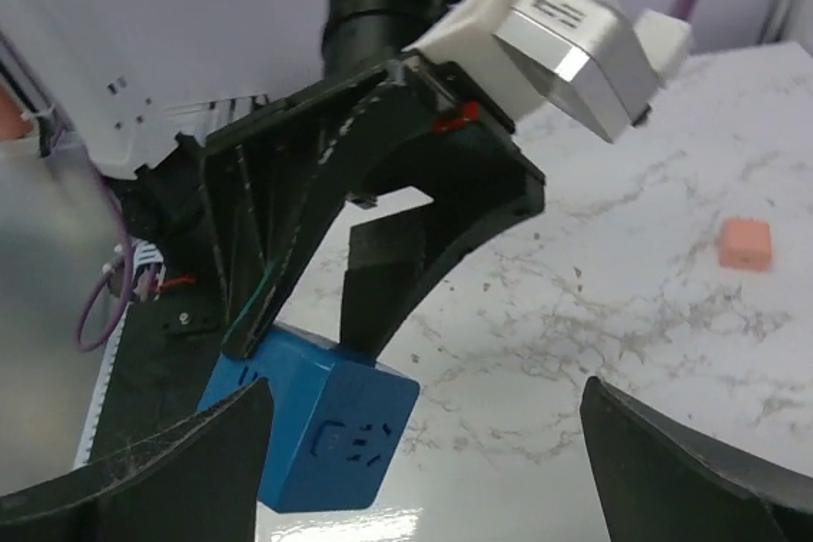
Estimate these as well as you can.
[request] Can you tell if the blue plug at [341, 406] is to the left of your hand? Reply YES or NO.
[reply] YES
[request] Is 0.59 in forward too far, in the sense that the gripper's fingertips would go past the blue plug at [341, 406]? Reply YES or NO.
[reply] NO
